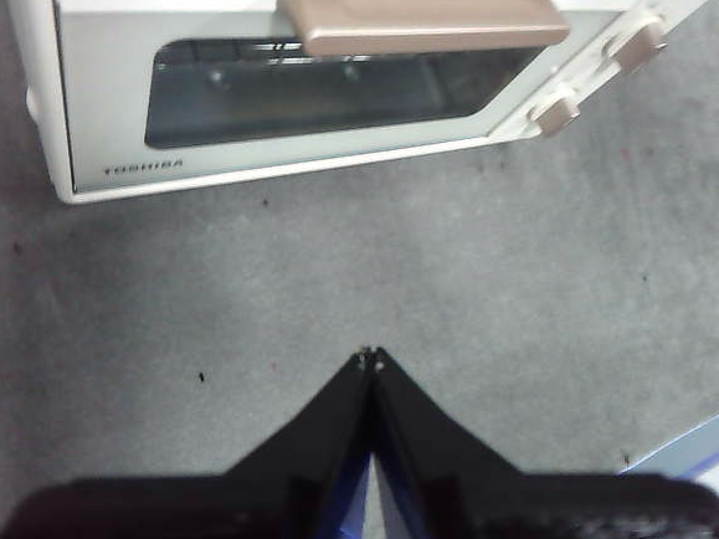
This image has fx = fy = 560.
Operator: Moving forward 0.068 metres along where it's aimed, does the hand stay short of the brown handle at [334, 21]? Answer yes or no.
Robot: yes
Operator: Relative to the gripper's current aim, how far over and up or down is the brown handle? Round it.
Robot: left: 0.01 metres / up: 0.08 metres
